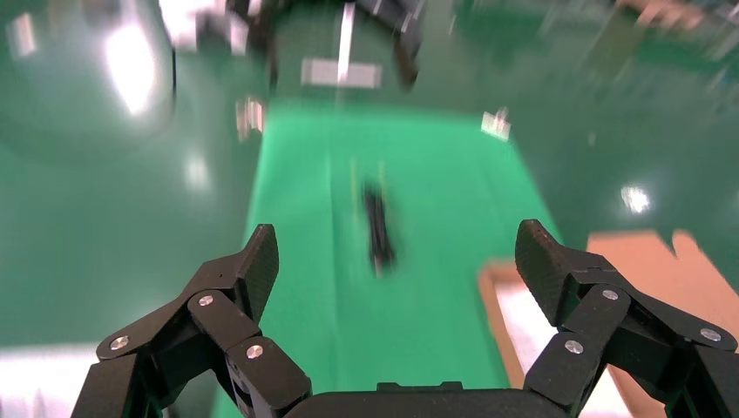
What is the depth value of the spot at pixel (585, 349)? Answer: 8 centimetres
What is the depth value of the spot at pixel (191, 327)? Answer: 10 centimetres
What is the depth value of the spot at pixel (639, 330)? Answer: 9 centimetres
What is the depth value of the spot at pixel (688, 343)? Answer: 9 centimetres
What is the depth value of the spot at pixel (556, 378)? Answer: 7 centimetres
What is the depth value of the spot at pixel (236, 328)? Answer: 9 centimetres
